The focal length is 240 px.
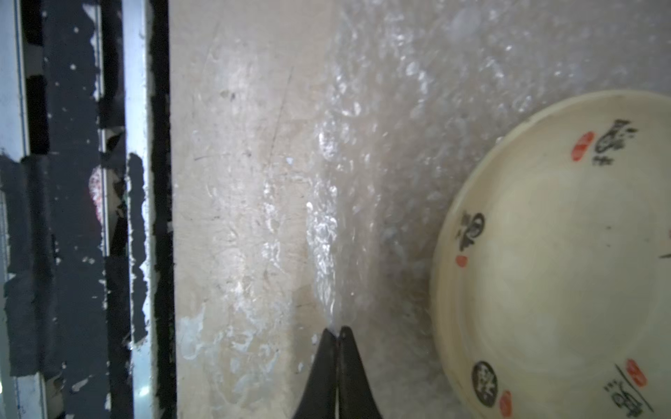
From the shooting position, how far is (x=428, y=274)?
0.114m

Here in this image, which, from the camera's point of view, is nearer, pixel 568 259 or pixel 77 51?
pixel 77 51

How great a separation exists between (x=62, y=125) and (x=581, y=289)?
0.251 meters

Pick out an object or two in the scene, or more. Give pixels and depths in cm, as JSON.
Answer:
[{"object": "bubble wrap", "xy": [417, 109], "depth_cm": 10.7}, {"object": "cream plate", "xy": [563, 253], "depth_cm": 11.6}]

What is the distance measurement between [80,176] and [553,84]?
21.6cm

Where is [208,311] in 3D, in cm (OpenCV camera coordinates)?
(-5.9, 4.5, 11.1)

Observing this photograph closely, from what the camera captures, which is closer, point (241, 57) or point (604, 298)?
point (241, 57)

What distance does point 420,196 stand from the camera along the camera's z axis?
4.36 inches

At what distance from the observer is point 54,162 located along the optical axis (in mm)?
99

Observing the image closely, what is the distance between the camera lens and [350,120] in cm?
10.5

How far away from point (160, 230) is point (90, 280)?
3.7 centimetres

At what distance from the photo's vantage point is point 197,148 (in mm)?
103

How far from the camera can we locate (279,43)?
101 mm

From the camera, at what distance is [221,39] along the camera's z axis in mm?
99

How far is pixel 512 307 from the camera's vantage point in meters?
0.117

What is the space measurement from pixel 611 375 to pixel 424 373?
0.315 feet

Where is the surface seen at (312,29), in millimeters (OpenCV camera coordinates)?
(-9, -72, 101)
